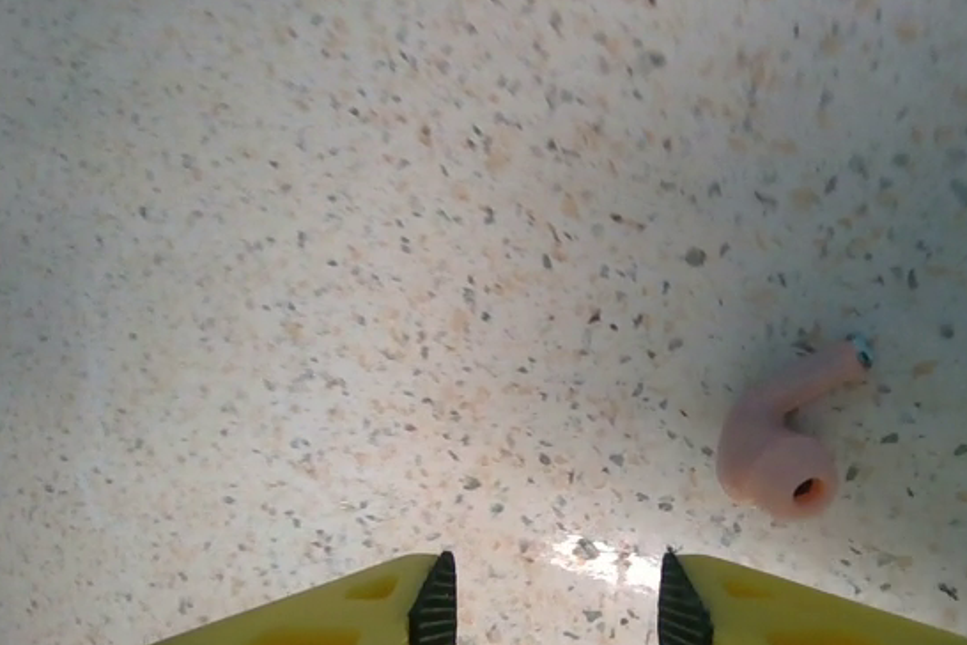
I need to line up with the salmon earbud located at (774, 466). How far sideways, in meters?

0.036m right

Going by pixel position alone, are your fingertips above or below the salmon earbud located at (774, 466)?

below

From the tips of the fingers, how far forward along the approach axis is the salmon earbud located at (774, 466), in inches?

0.9in

